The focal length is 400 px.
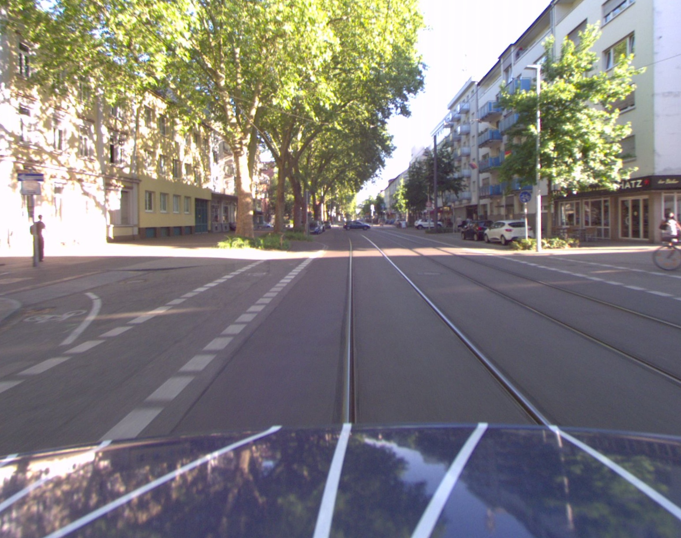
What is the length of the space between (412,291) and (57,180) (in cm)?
2327

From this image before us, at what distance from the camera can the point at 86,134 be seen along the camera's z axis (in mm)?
25596

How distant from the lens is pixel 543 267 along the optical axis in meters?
13.0

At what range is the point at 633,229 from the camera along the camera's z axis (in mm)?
25468

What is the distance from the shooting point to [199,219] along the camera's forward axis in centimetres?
4488

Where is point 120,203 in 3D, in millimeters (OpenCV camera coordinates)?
(-15998, -4861, 29260)

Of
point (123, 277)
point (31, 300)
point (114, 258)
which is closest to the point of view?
point (31, 300)

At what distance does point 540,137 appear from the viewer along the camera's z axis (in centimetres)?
1901

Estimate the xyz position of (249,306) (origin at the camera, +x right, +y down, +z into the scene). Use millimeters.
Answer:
(-1786, 714, 8183)

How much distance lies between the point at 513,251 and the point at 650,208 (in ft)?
23.3

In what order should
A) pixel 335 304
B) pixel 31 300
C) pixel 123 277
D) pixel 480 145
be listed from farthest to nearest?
1. pixel 480 145
2. pixel 123 277
3. pixel 31 300
4. pixel 335 304

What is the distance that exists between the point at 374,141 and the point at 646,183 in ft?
65.0

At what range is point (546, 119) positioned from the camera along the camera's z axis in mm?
18900

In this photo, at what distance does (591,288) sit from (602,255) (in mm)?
9283

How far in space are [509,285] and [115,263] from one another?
47.9 feet

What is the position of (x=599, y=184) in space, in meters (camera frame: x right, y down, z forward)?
(12.63, -4.11, 18.85)

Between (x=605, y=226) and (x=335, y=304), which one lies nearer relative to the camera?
(x=335, y=304)

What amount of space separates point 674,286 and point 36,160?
27618 millimetres

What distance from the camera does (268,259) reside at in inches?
729

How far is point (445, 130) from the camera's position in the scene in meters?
62.2

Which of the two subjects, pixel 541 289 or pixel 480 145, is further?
pixel 480 145

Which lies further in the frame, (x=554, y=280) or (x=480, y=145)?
(x=480, y=145)

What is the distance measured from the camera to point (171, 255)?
20.1m
